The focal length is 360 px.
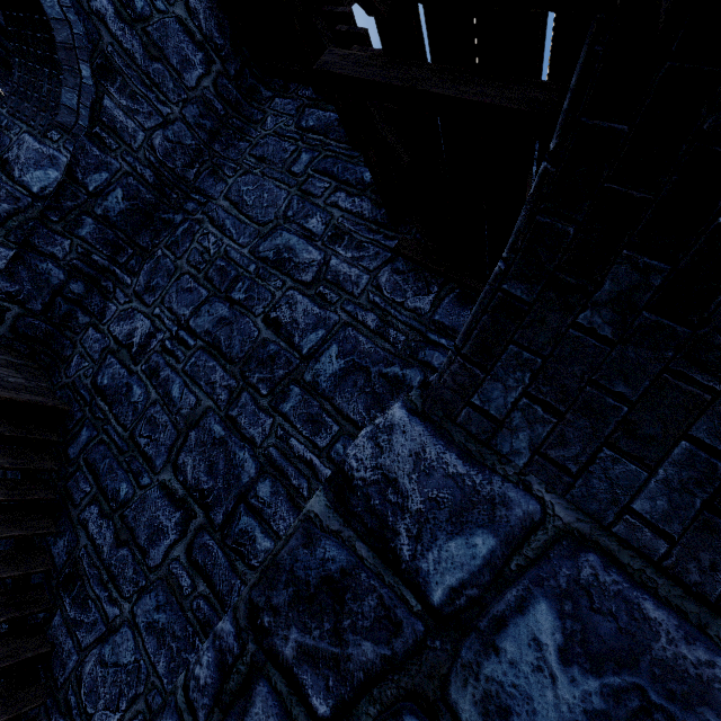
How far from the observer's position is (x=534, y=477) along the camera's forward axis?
1.47 meters

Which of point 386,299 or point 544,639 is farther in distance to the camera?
point 386,299

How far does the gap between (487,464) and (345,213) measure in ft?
12.5

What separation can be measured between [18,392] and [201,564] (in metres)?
3.29

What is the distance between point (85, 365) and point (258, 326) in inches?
118

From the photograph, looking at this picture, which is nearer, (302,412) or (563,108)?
(563,108)

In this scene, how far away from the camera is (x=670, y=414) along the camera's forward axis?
1301mm

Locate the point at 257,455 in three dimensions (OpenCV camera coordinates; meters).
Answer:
(-1.09, 1.01, 3.82)

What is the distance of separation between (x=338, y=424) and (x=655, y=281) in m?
2.81

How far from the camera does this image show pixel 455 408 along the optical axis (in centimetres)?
166

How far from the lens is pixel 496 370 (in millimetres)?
1626

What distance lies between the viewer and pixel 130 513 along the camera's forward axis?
4.15 m

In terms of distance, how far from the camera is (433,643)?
4.63 feet

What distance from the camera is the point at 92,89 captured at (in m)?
4.65

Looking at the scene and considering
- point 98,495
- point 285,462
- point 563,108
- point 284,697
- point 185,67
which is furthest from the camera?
point 185,67

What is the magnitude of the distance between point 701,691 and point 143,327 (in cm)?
596

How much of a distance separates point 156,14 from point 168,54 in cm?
41

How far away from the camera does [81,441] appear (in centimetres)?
482

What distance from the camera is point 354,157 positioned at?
4.76m

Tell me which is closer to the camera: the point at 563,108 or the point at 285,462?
the point at 563,108

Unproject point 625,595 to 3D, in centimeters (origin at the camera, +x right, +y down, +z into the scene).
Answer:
(93, 82, 126)

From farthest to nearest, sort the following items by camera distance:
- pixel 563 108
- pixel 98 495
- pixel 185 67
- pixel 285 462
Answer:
1. pixel 185 67
2. pixel 98 495
3. pixel 285 462
4. pixel 563 108

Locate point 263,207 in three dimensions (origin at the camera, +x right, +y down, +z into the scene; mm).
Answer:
(-1371, -2147, 5070)
